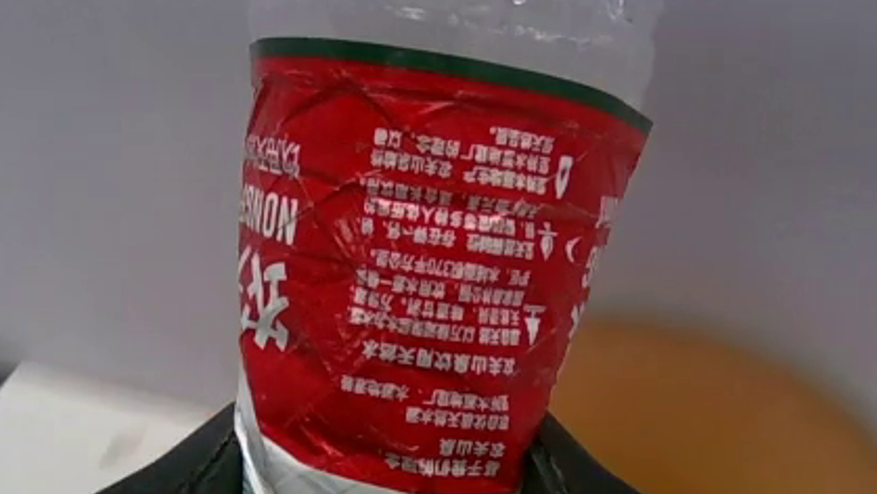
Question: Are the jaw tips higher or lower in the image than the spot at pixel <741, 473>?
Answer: Higher.

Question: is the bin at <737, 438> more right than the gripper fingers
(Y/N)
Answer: Y.

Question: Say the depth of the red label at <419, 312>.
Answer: Around 98 mm.

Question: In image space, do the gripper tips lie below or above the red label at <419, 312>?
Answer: Below.

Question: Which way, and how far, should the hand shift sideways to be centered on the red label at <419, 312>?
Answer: Right: 6 mm.

